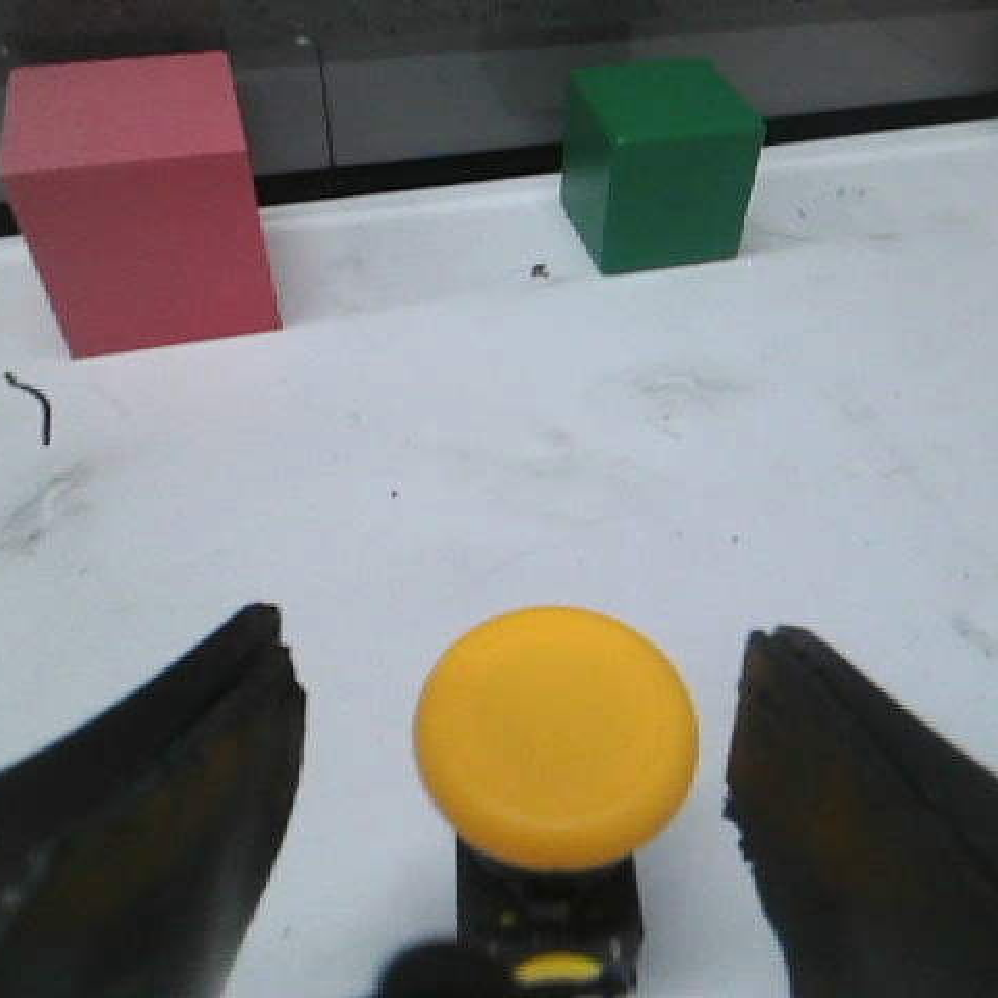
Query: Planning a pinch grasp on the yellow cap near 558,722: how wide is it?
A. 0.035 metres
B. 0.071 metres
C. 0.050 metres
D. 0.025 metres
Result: A
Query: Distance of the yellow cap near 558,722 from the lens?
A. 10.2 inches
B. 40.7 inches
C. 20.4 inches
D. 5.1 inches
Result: D
